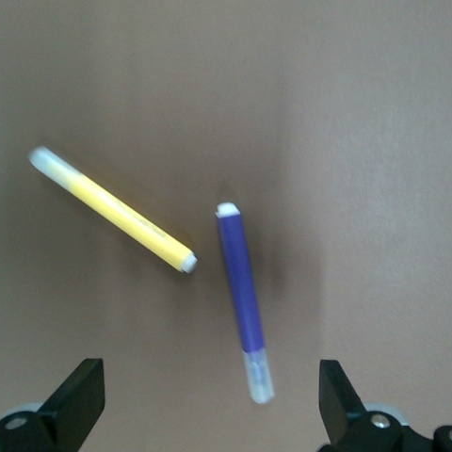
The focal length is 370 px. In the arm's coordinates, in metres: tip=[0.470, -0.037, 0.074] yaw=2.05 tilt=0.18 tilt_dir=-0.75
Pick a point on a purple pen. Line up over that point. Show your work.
Purple pen: pixel (241, 294)
Going straight down, the gripper lands at: (239, 308)
Error right in the picture: about 0.001 m
Error up in the picture: about 0.009 m
Picture right, in the arm's axes = (cos(yaw), sin(yaw)) = (cos(2.05), sin(2.05)) = (-0.461, 0.887)
Picture up, in the arm's axes = (-sin(yaw), cos(yaw)) = (-0.887, -0.461)
Move = error right * picture right + error up * picture up = 0.001 * (-0.461, 0.887) + 0.009 * (-0.887, -0.461) = (-0.008, -0.003) m
Target = tip + move = (0.470, -0.037) + (-0.008, -0.003) = (0.462, -0.040) m
Length of the move = sqrt((-0.008)^2 + (-0.003)^2) = 0.009 m
Lined up already (within 0.02 m)? 0.009 < 0.02, so yes
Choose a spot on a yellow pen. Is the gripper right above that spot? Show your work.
Yellow pen: pixel (113, 209)
Going straight down, the gripper lands at: (239, 308)
Error right in the picture: about -0.084 m
Error up in the picture: about 0.065 m
Picture right, in the arm's axes = (cos(yaw), sin(yaw)) = (cos(2.05), sin(2.05)) = (-0.461, 0.887)
Picture up, in the arm's axes = (-sin(yaw), cos(yaw)) = (-0.887, -0.461)
Move = error right * picture right + error up * picture up = -0.084 * (-0.461, 0.887) + 0.065 * (-0.887, -0.461) = (-0.019, -0.104) m
Target = tip + move = (0.470, -0.037) + (-0.019, -0.104) = (0.451, -0.141) m
Length of the move = sqrt((-0.019)^2 + (-0.104)^2) = 0.106 m
Lined up (within 0.02 m)? 0.106 >= 0.02, so no
